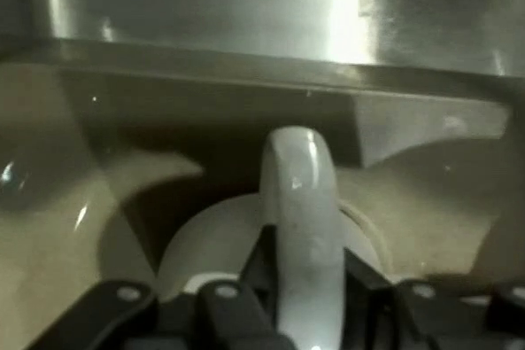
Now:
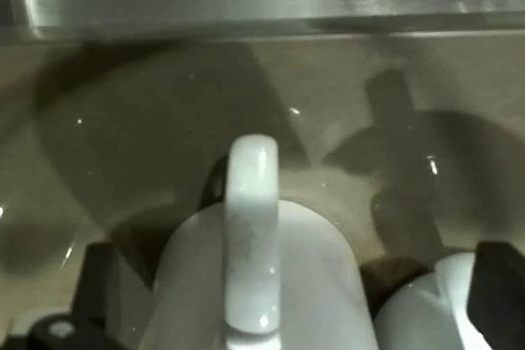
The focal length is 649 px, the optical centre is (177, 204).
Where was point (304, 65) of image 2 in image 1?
[371, 123]
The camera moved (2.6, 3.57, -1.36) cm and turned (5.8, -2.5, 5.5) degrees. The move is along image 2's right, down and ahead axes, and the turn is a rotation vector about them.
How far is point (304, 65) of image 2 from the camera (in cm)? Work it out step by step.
In image 1: (371, 123)
Lens distortion: small
With the camera's turn undone = (371, 123) rotated by (-5.8, 2.5, -5.5) degrees = (395, 169)
Shift in y = 169 - 65 = 104 px
Pixels from centre = 169 - 204 = -35 px
Depth = (focal length * move down - pixels from centre * move ahead) / shift = (649 * 3.57 - (-35) * (-1.36)) / 104 = (2316.93 - 47.6) / 104 = 2269.33 / 104 = 21.8 cm
